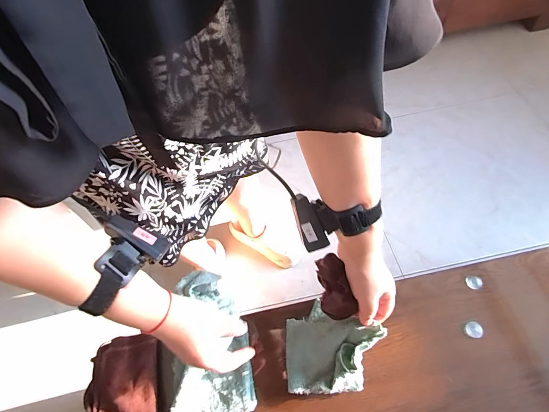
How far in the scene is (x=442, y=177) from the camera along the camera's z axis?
1.268 meters

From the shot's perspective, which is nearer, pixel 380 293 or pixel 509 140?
pixel 380 293

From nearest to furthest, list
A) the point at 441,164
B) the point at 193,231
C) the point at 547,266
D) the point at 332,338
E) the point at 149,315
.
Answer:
the point at 149,315, the point at 332,338, the point at 547,266, the point at 193,231, the point at 441,164

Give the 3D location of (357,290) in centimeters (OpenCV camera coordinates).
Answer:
(10.7, 10.9, 40.0)

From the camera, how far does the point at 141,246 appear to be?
13.49 inches

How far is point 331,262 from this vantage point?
1.392ft

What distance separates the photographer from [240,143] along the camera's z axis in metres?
0.641

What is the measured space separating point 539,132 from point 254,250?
1345 mm

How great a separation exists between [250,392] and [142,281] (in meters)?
0.252

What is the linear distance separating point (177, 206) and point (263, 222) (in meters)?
0.416

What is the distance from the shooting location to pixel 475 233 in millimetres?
1081

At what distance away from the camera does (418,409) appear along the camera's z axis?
17.45 inches

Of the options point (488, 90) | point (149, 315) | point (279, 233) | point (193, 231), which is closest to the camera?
point (149, 315)

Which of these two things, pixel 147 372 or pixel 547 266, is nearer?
pixel 147 372

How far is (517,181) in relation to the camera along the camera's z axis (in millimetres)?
1179

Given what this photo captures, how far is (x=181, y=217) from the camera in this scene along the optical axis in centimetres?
66.2

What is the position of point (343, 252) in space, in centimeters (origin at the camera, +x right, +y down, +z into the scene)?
(9.0, 6.1, 40.6)

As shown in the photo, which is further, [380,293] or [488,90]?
[488,90]

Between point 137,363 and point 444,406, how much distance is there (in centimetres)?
45.5

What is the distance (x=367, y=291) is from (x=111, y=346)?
391mm

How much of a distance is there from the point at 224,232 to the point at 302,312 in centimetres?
62.9

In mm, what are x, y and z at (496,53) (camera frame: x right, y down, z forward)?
(1155, -793, 1620)

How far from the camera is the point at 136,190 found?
1.819 ft
